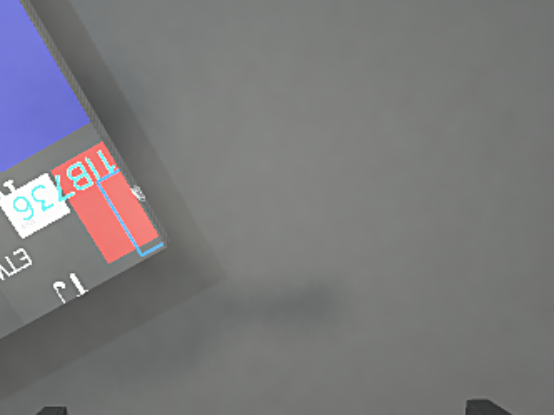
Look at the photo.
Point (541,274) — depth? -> About 23.2 cm.
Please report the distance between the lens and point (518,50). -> About 21.5 cm.
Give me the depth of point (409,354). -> About 22.6 cm.
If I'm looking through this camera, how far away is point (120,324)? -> About 19.9 cm.
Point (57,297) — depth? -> About 17.8 cm.
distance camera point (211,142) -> About 19.6 cm.
